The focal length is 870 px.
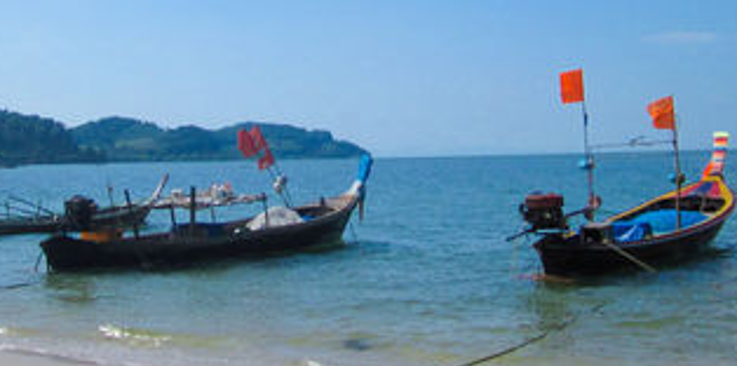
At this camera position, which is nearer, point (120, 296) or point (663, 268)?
point (120, 296)

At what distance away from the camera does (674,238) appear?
20.3 meters

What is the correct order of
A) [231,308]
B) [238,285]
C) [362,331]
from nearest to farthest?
[362,331], [231,308], [238,285]

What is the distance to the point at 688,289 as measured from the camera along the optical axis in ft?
57.7

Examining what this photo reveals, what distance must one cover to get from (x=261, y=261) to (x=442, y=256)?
5.30 m

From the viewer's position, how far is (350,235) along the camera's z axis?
31575 millimetres

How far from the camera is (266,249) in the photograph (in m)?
23.1

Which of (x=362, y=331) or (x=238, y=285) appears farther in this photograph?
(x=238, y=285)

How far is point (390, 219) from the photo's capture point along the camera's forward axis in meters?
40.0

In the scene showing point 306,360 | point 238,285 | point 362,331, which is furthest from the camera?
point 238,285

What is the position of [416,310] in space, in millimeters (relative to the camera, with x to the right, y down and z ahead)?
(800, 2200, 15204)

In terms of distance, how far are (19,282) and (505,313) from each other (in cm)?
1084

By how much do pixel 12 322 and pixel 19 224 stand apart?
18769mm

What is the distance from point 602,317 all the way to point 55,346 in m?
8.50

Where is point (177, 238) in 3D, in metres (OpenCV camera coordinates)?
(-4.75, 1.37, 21.21)

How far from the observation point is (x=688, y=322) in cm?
1398

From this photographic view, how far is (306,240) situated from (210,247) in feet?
12.1

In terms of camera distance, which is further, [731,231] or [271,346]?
[731,231]

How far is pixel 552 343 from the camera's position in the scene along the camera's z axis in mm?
12210

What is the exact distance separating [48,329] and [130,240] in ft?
24.7

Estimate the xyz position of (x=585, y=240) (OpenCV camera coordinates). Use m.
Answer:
(4.35, 1.16, 18.24)

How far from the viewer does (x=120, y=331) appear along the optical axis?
12685mm

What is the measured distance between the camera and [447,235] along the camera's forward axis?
1231 inches
